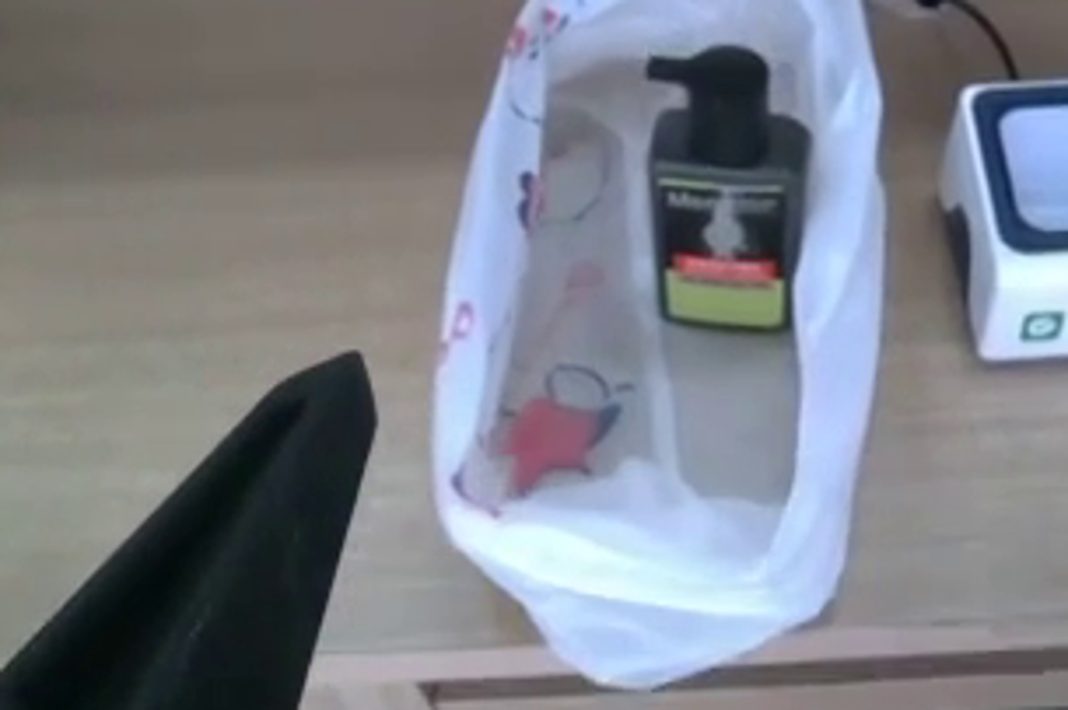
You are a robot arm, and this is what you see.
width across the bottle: 2.3 in.
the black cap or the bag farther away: The bag.
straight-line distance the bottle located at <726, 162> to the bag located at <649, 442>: 4.8 in.
